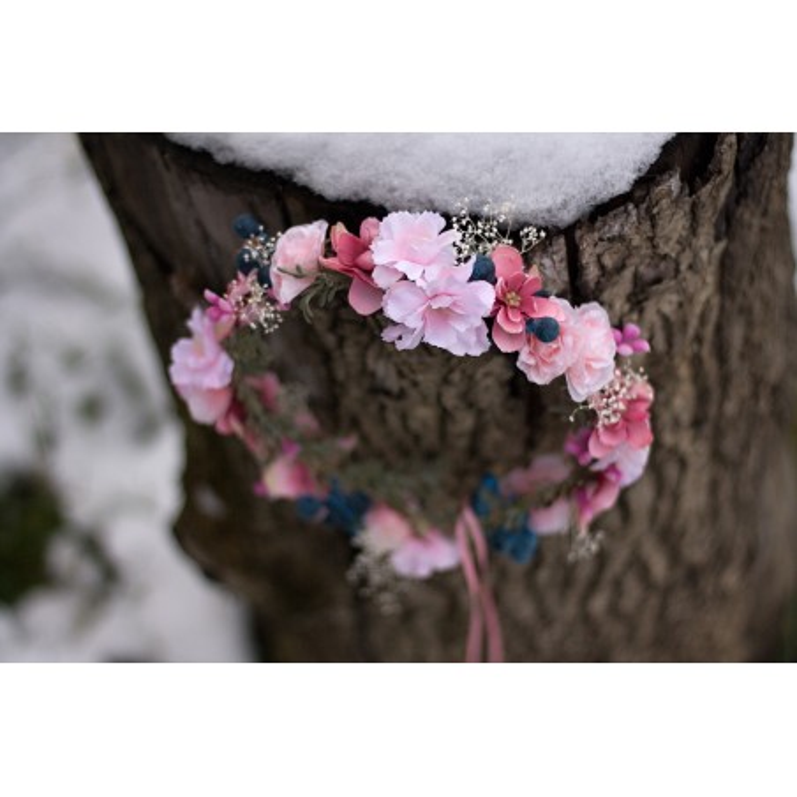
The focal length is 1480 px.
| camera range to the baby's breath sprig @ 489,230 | 60.1 cm |
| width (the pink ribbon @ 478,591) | 1.1 cm |
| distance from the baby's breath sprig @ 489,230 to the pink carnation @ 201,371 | 14.5 cm |
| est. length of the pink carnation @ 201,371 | 5.1 cm |
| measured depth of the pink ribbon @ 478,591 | 76.0 cm |
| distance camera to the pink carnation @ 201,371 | 65.2 cm |
